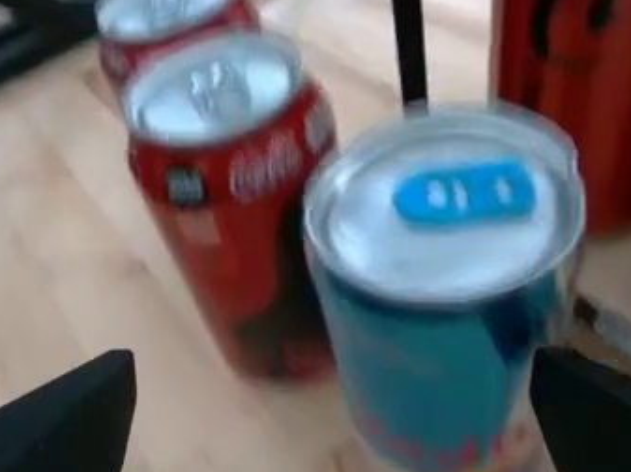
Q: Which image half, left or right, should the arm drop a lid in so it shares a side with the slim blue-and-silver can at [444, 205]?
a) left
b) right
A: b
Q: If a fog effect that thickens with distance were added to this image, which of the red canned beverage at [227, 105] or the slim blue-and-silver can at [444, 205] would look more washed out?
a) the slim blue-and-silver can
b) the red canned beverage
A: b
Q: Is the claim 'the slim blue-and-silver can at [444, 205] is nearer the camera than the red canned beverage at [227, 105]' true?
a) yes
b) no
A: a
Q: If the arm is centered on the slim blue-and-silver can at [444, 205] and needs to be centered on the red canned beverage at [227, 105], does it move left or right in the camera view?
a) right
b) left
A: b
